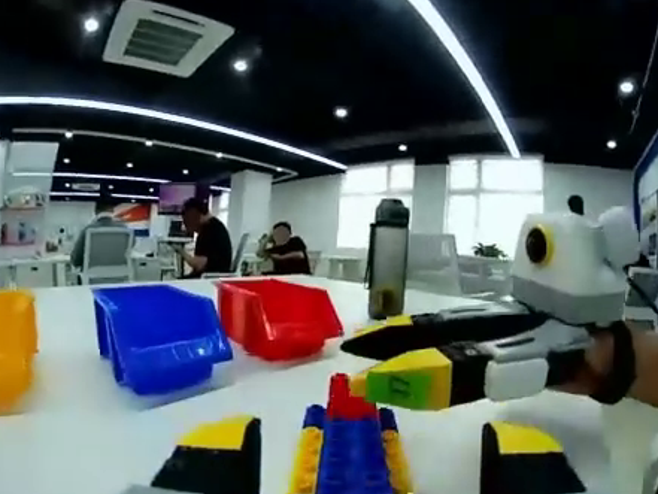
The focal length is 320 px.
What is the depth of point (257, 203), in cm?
609.0
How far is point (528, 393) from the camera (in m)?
0.13
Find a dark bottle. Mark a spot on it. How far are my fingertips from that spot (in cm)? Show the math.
Where the fingertips would meet: at (353, 402), depth ≈ 12.4 cm
Dark bottle: at (387, 260), depth ≈ 60.6 cm
Forward = object depth - fingertip depth = 60.6 - 12.4 = 48.2 cm
Right of the fingertips ≈ 5.6 cm
Down from the fingertips ≈ -9.1 cm
Straight-line distance = √(forward² + right² + down²) = √(48.2² + 5.6² + (-9.1)²) = 49.4 cm
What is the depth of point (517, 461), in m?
0.07
